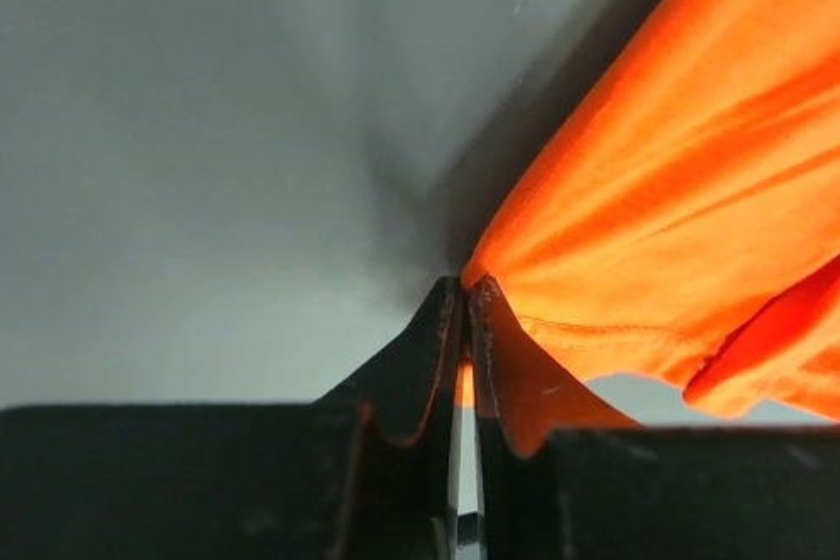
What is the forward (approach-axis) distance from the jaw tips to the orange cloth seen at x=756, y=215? Roughly 2.4 cm.
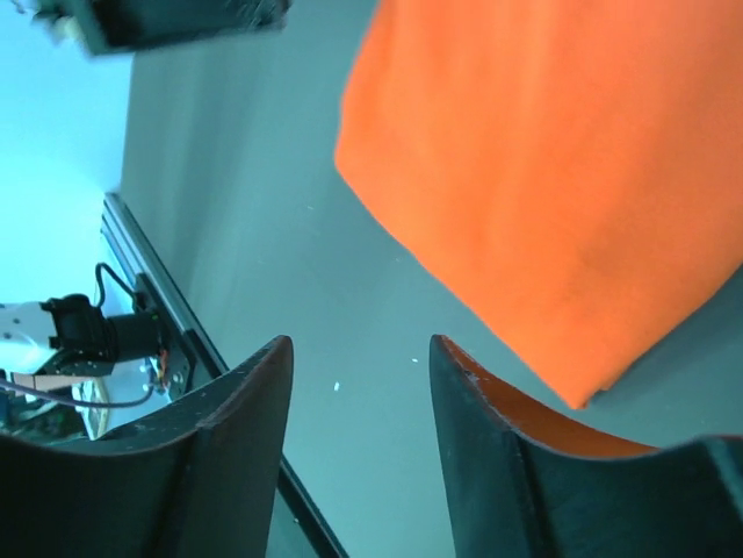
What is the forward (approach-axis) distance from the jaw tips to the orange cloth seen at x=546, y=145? Roughly 9.1 cm.
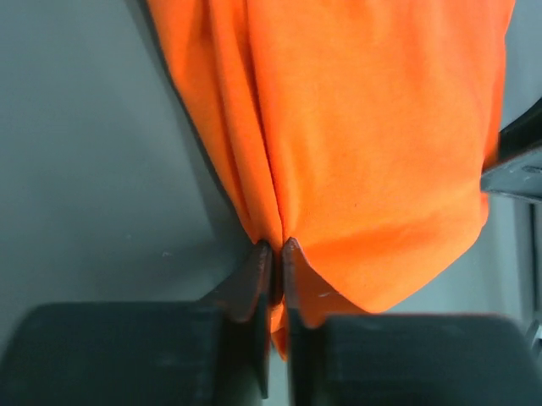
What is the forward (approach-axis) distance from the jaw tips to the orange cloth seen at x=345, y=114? Roughly 5.9 cm.
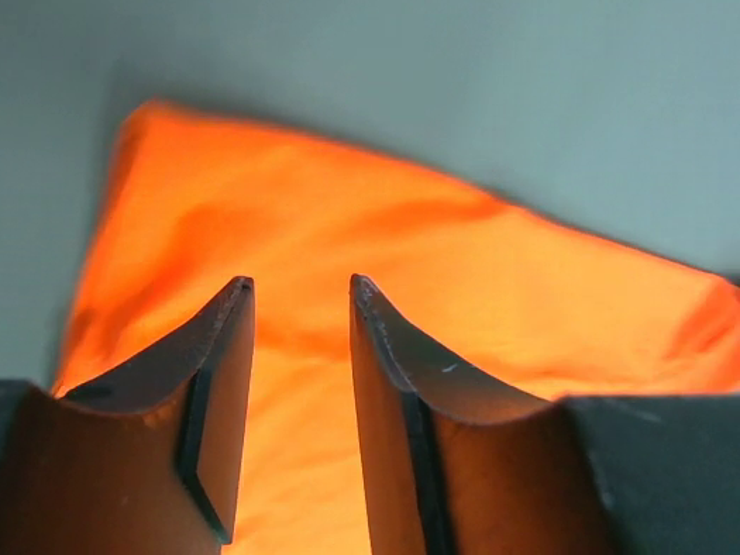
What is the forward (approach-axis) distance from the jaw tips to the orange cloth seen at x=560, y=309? Roughly 10.3 cm.
